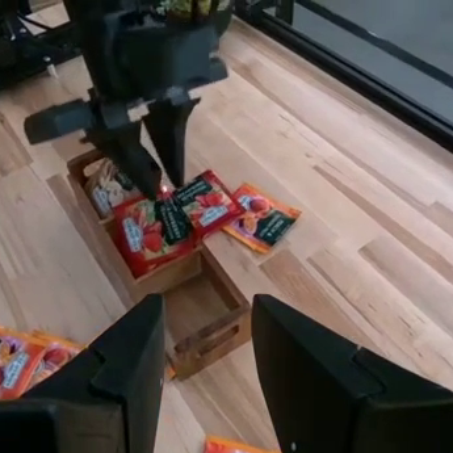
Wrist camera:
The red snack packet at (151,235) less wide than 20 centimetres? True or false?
True

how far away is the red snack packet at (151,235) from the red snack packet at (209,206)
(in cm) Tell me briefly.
Best guess: 9.1 centimetres.

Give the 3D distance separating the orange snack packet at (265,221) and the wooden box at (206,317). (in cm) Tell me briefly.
Just about 12.6 centimetres.

